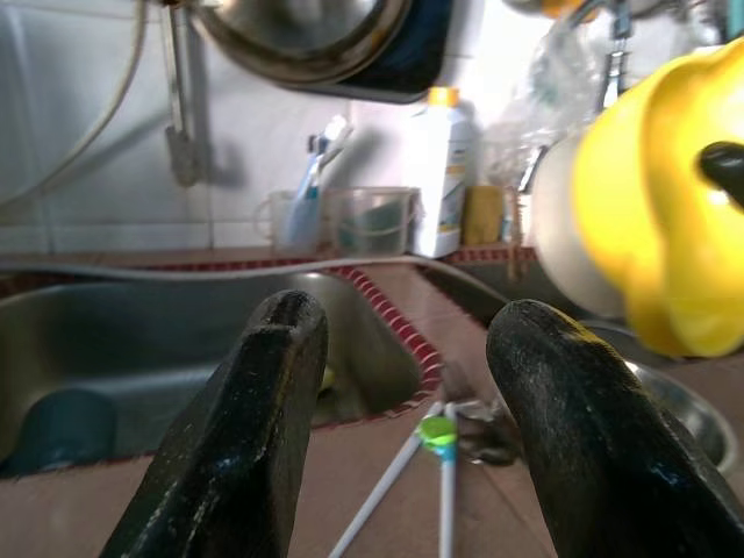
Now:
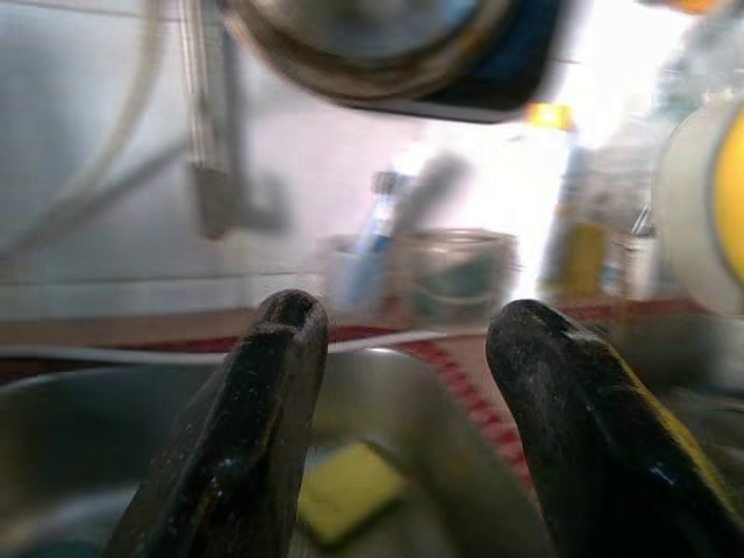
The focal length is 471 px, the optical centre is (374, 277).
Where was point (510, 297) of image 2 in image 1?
[418, 238]
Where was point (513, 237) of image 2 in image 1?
[417, 190]
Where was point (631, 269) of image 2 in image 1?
[518, 221]
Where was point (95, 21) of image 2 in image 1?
[94, 21]
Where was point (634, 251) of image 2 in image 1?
[521, 206]
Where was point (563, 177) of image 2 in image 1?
[450, 142]
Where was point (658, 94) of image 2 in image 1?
[529, 82]
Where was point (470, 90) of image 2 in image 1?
[380, 76]
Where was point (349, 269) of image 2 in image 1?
[291, 215]
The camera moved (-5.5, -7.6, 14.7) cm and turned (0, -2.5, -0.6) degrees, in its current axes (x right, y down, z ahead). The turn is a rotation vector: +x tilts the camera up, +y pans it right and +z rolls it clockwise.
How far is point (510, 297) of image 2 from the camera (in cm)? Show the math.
In image 1: (418, 238)
Lens distortion: small
Corrected for the turn = (418, 238) rotated by (0, 2.5, 0.6) degrees = (439, 238)
Shift in x = 439 − 510 = -71 px
Pixels from centre = 439 − 374 = 65 px
Depth = (focal length × move right − pixels from centre × move ahead) ÷ shift = (471 × (-5.5) − 65 × 14.7) ÷ (-71) = (-2590.5 − 955.5) ÷ (-71) = -3546 ÷ (-71) = 49.9 cm
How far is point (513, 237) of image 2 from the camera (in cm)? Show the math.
In image 1: (417, 190)
Lens distortion: small
Corrected for the turn = (417, 190) rotated by (0, 2.5, 0.6) degrees = (439, 190)
Shift in x = 439 − 513 = -74 px
Pixels from centre = 439 − 374 = 65 px
Depth = (focal length × move right − pixels from centre × move ahead) ÷ shift = (471 × (-5.5) − 65 × 14.7) ÷ (-74) = (-2590.5 − 955.5) ÷ (-74) = -3546 ÷ (-74) = 47.9 cm
